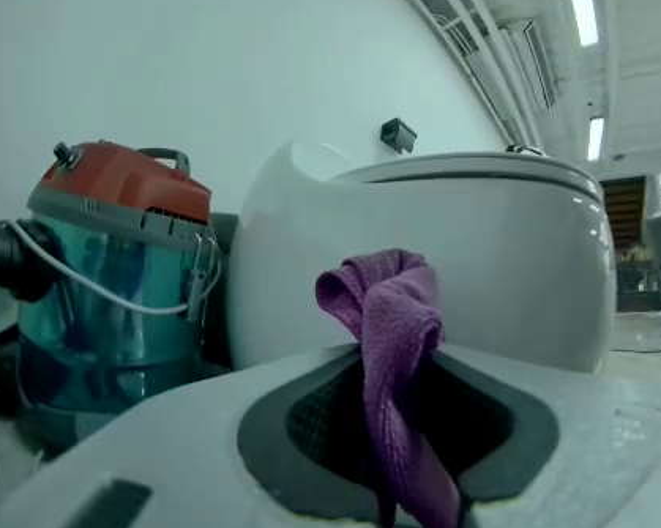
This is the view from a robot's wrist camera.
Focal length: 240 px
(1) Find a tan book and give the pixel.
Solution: I don't see any tan book in this image.
(2) Depth check: is the purple cloth in front of pixel <579, 62> from the camera's point of view? Return a boolean.
Solution: True
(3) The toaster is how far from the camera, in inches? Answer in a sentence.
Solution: I can't answer that: there isn't a toaster in the photo.
